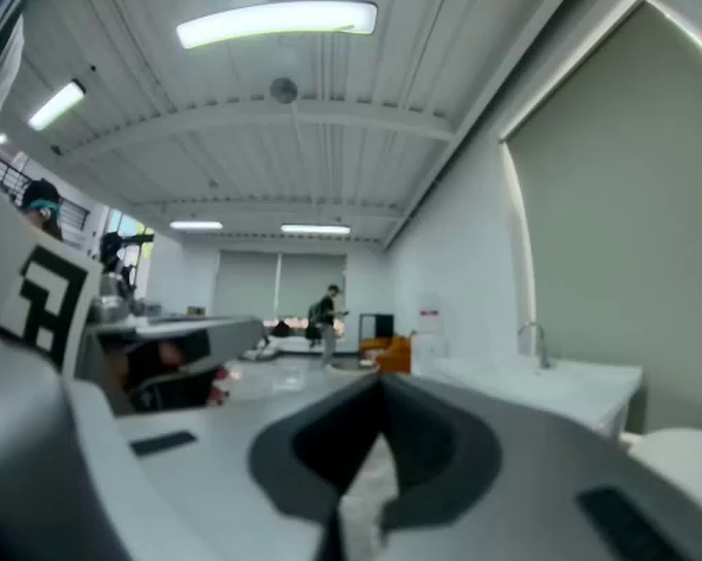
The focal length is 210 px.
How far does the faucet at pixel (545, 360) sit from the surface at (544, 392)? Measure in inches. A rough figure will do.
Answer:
Close to 16 inches.
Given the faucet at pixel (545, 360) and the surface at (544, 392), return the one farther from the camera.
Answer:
My answer is the faucet at pixel (545, 360).
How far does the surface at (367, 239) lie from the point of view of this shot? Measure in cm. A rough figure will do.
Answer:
It's about 524 centimeters away.
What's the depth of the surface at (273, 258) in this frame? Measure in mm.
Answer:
I'd say 5151 millimeters.
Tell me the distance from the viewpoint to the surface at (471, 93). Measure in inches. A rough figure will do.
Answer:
Around 46 inches.
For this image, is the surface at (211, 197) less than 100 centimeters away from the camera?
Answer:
Nope
